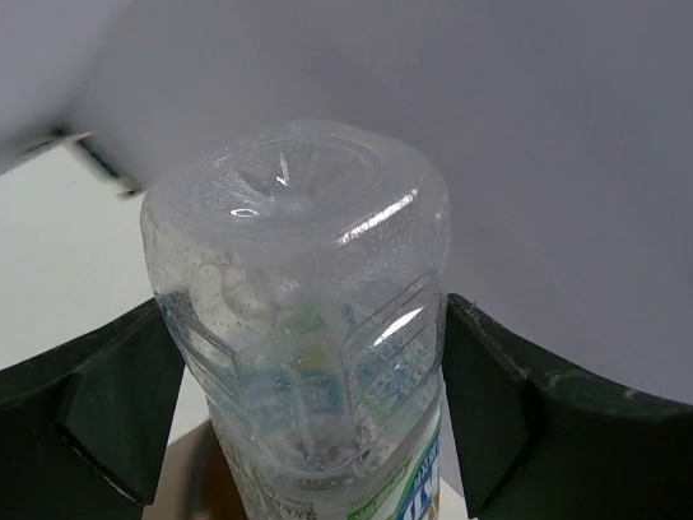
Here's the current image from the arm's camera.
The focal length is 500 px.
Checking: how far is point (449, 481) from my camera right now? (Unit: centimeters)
89.2 cm.
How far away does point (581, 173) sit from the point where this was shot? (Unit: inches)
22.0 in.
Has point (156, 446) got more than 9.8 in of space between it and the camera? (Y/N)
N.
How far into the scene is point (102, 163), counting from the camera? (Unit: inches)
26.5 in.
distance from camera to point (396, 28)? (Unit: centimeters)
52.9 cm.
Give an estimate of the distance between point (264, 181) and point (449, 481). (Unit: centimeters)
85.5 cm.
